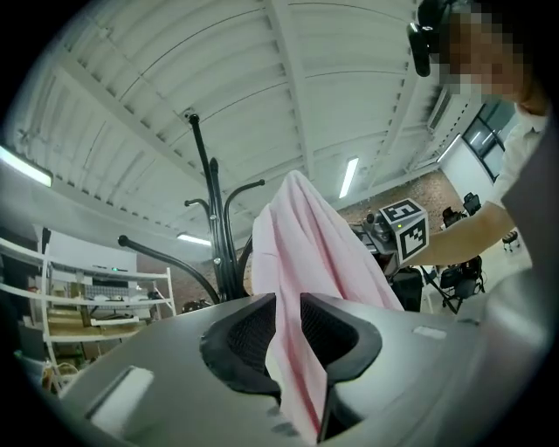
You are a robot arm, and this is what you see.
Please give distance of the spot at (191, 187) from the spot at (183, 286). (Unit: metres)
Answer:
3.783 metres
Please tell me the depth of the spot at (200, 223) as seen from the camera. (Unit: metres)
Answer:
2.594 metres
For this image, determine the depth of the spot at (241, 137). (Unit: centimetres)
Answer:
132.3 centimetres
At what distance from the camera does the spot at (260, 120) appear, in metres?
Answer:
1.208 metres
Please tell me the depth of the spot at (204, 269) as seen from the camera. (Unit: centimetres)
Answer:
358.7 centimetres
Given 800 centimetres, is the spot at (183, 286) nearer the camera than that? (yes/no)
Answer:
yes
